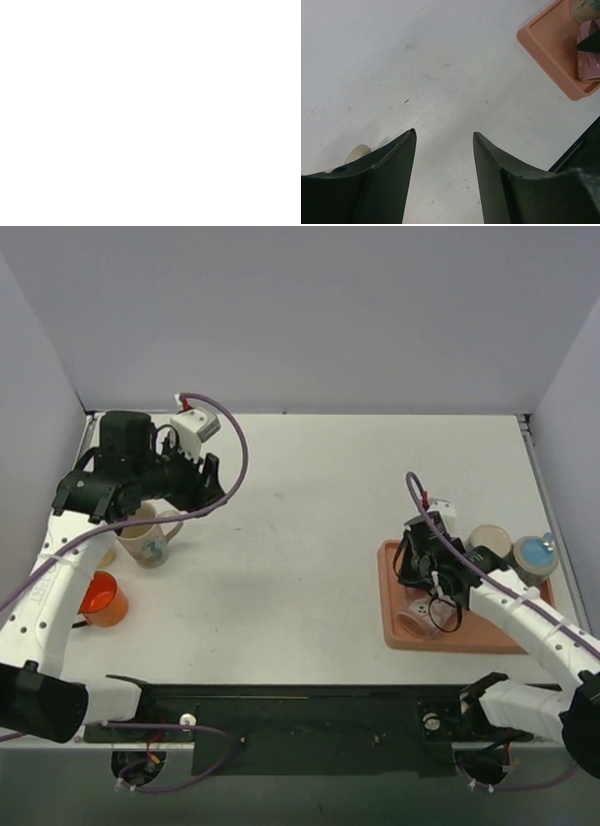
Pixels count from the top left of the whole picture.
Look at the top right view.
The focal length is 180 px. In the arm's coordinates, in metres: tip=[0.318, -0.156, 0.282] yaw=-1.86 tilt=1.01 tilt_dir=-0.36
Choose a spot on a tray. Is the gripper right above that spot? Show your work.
Tray: pixel (544, 42)
Spot straight below the gripper: (435, 135)
Gap right in the image ≈ 0.261 m
Gap up in the image ≈ 0.231 m
Image right, in the arm's axes = (cos(yaw), sin(yaw)) = (cos(-1.86), sin(-1.86)) = (-0.285, -0.958)
Image up, in the arm's axes = (-sin(yaw), cos(yaw)) = (0.958, -0.285)
Move = gap right × image right + gap up × image up = 0.261 × (-0.285, -0.958) + 0.231 × (0.958, -0.285) = (0.147, -0.316) m
Target = tip + move = (0.318, -0.156) + (0.147, -0.316) = (0.465, -0.472) m
Distance to move = √(0.147² + (-0.316)²) = 0.349 m
Lined up (within 0.02 m)? 0.349 ≥ 0.02, so no
